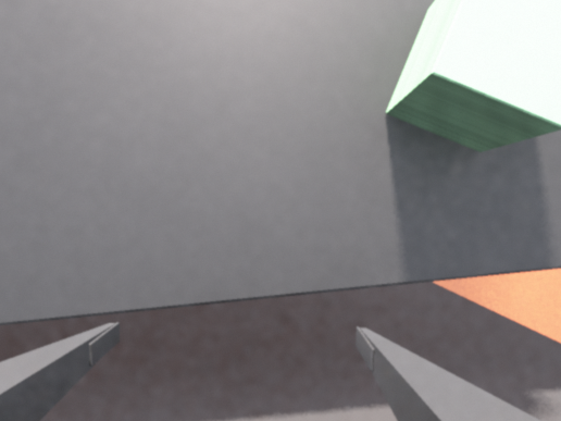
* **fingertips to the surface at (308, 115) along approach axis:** 1.4 inches
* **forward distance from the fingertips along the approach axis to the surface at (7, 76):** 1.5 inches
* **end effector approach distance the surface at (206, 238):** 1.4 inches
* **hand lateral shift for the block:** right 3.8 inches
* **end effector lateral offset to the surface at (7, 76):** left 4.7 inches
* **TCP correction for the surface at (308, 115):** right 1.3 inches / up 4.0 inches
